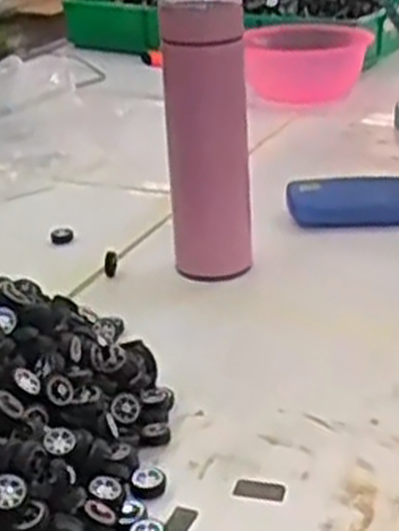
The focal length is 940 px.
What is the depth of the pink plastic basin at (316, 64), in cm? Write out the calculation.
Endpoints: (243, 38), (374, 38)
Physical size ≈ 17.8 cm
Size in pixels = 374 - 243 = 131 px
Distance from the camera = focal length · physical size / size in pixels = 940 · 17.8 / 131 = 127.7 cm
